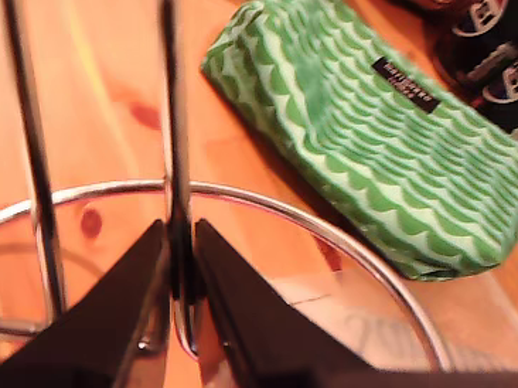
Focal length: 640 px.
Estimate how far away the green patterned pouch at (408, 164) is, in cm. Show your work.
Physical span ≈ 21.0 cm
Edges: (231, 20), (511, 248)
Span in the image = √((511 - 231)² + (248 - 20)²) = 361 px
Depth = focal length · physical span / span in the image = 640 · 21.0 / 361 = 37.2 cm
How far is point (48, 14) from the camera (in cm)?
41.2
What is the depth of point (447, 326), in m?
0.376
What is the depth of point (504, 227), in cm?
36.9
